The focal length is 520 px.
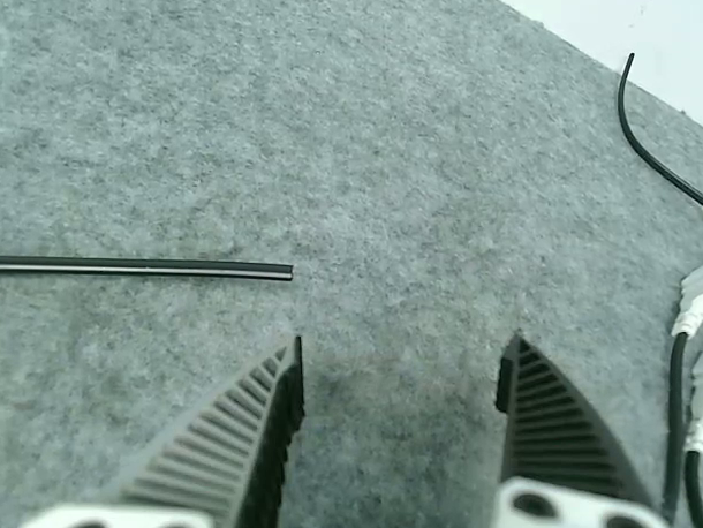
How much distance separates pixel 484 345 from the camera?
0.210 meters

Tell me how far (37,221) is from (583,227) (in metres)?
0.249

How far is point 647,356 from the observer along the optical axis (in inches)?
9.51

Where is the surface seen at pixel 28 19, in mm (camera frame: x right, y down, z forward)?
(-132, -100, 212)

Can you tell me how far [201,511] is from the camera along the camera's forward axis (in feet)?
0.253

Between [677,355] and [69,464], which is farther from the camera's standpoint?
[677,355]

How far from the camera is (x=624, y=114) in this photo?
13.97 inches

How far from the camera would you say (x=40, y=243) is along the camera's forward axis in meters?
0.167

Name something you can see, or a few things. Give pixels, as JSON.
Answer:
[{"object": "thin black cable", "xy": [141, 268]}]

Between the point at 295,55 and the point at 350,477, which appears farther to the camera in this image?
the point at 295,55

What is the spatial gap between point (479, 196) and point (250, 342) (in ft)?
0.463

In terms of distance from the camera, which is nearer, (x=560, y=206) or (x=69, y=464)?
(x=69, y=464)

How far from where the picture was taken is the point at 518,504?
74 millimetres

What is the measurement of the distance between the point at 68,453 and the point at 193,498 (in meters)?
0.084

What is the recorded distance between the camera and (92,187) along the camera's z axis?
0.602ft

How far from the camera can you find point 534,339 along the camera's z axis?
0.728 feet

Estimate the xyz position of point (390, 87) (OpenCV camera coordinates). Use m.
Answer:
(0.020, -0.094, 0.275)

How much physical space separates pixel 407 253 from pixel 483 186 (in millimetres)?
69
